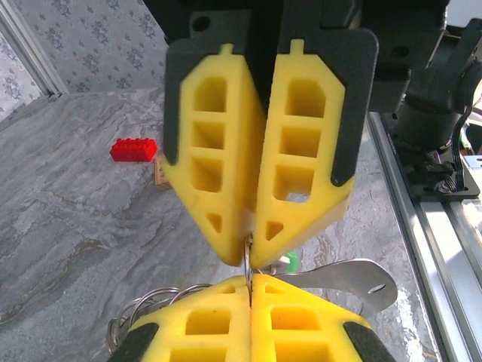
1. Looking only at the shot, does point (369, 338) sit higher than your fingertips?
no
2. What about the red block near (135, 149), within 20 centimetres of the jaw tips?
no
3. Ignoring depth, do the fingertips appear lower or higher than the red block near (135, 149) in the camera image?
lower
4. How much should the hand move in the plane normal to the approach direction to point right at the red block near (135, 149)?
left: 17.0 centimetres; down: 7.6 centimetres
